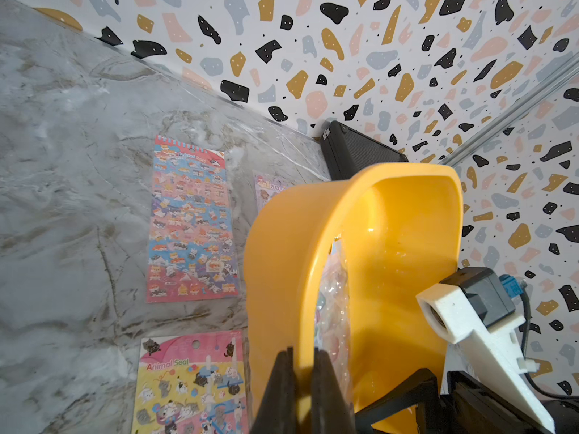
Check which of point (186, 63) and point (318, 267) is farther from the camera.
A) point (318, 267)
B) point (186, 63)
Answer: B
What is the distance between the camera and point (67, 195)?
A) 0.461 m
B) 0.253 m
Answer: B
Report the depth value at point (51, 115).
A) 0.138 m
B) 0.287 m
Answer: B
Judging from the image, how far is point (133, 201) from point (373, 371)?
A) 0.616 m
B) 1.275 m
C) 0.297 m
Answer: C
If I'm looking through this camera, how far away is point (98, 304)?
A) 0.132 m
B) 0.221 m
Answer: B
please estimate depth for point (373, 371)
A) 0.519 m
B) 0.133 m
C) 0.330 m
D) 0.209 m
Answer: D
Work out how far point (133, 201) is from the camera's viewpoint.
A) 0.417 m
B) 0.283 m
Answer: B
